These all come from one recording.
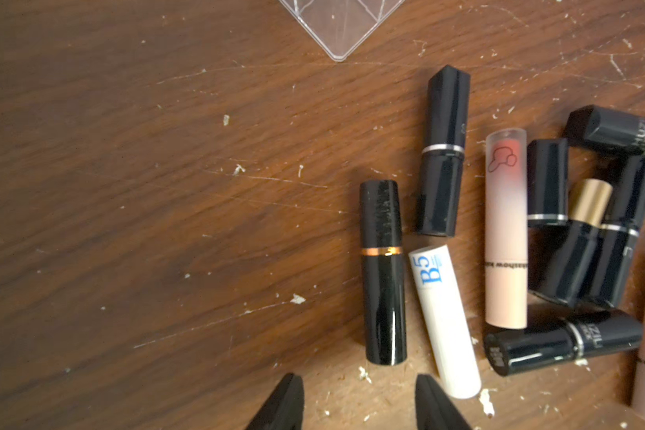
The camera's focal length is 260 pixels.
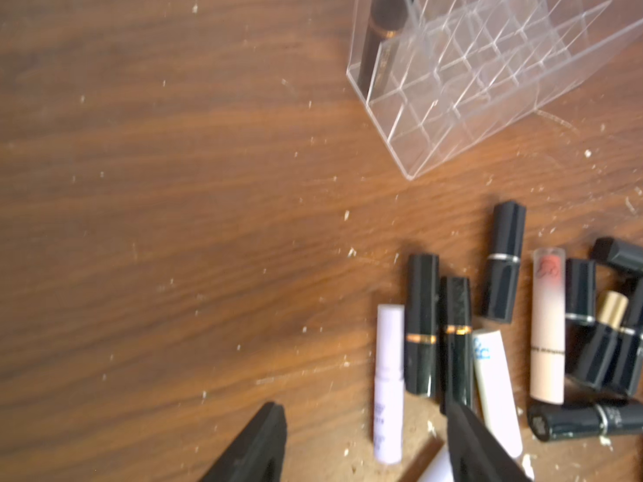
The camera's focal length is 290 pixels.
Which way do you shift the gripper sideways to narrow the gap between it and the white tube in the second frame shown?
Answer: Right
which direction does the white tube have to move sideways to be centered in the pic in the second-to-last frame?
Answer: Left
